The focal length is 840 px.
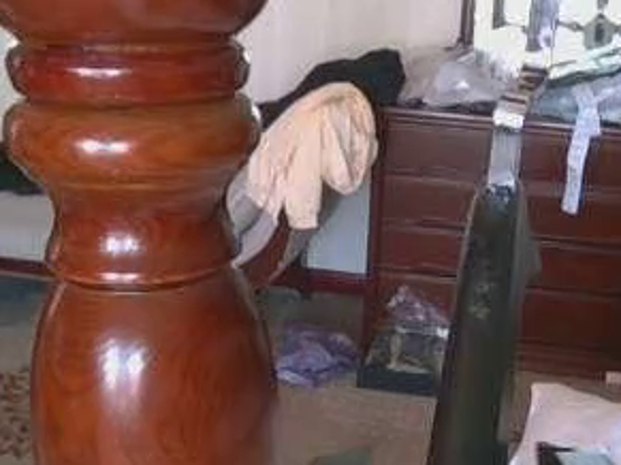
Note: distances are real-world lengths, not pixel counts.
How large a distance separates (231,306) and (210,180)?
45 mm

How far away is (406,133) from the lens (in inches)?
112.86

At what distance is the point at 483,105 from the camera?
110.02 inches

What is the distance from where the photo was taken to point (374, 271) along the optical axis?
3.040m

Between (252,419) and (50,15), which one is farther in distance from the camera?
(252,419)

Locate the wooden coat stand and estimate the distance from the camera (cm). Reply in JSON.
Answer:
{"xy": [131, 293], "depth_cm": 26.0}

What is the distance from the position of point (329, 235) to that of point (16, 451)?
1580 millimetres

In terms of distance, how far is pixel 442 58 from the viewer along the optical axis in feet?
9.333

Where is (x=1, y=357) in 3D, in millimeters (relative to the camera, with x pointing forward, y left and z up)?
(2970, 1041, -429)

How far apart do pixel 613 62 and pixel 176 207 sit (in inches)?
110.05

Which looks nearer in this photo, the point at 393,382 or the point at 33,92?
the point at 33,92

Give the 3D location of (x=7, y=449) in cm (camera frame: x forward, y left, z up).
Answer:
(244.1, 84.6, -61.3)

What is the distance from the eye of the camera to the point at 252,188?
2.789 meters

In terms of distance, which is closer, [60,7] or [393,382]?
[60,7]

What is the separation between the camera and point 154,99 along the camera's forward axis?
9.48 inches

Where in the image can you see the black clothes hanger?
[474,335]

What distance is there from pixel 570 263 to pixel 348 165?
33.84 inches

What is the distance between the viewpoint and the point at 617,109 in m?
2.700

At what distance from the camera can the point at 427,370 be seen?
2769mm
